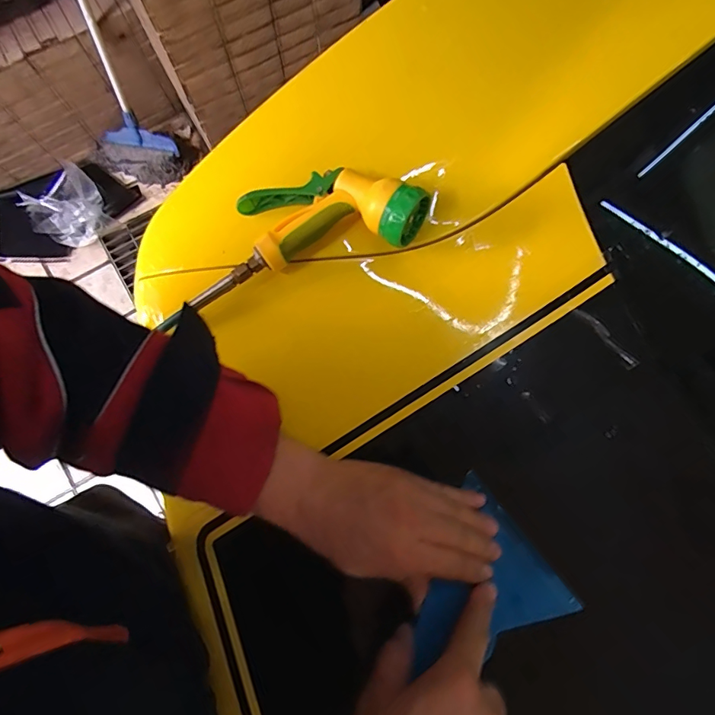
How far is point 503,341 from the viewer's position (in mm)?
446

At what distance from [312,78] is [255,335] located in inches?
11.93

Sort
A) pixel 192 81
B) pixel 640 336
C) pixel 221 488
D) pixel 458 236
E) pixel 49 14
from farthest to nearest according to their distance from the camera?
pixel 49 14 > pixel 192 81 > pixel 458 236 > pixel 640 336 > pixel 221 488

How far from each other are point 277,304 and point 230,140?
0.666ft

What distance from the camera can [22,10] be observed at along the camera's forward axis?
1.512 m

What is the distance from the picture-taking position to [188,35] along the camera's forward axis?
1.230m

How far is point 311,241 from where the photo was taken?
458mm

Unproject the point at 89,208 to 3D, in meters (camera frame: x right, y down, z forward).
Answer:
(-0.989, -0.551, 1.693)

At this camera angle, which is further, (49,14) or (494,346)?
(49,14)

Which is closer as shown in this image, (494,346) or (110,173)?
(494,346)

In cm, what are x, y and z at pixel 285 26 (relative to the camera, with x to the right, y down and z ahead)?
(-21.0, -96.0, 133.0)

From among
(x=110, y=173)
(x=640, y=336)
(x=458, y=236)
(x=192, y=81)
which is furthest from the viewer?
(x=110, y=173)

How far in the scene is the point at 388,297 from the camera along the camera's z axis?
0.471 meters

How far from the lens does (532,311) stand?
0.446 m

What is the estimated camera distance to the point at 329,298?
47.9 centimetres

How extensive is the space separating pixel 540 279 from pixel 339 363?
220mm

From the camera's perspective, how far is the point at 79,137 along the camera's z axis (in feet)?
5.796

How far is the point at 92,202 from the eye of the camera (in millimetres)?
1736

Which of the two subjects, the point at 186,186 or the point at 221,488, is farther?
the point at 186,186

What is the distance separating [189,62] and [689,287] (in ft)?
4.644

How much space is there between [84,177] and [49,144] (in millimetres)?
148

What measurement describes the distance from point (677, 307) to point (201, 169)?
500 mm

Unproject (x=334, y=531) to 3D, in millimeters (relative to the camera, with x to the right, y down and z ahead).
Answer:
(-17, 128, 338)
